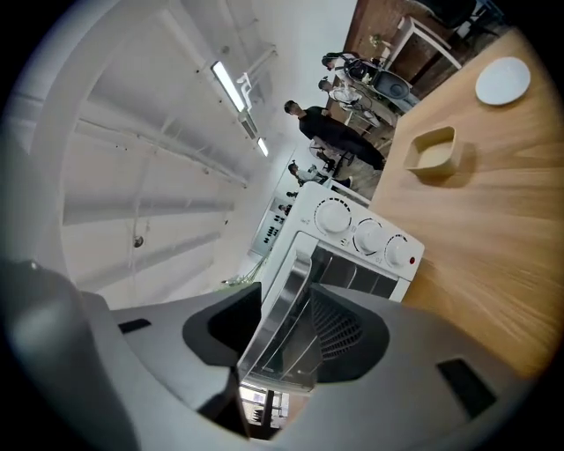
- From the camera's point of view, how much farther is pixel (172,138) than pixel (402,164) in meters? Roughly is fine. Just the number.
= 1.4
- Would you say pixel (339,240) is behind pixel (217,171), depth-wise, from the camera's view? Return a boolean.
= False
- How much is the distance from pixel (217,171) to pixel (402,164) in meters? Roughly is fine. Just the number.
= 3.9
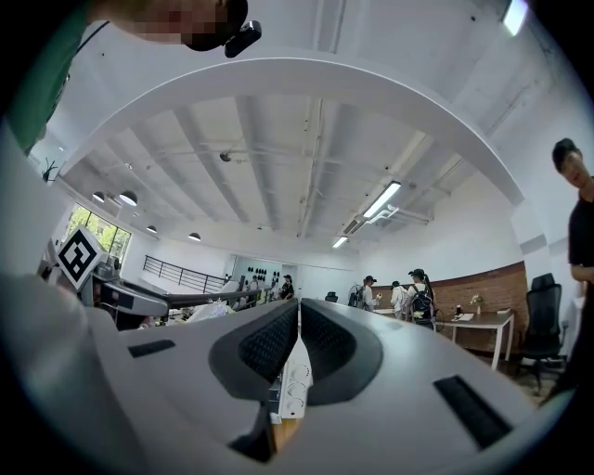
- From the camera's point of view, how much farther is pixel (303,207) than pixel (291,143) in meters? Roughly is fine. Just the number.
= 1.8
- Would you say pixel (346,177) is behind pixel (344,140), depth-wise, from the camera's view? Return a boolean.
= True
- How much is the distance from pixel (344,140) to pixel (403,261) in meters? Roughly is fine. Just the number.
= 3.5
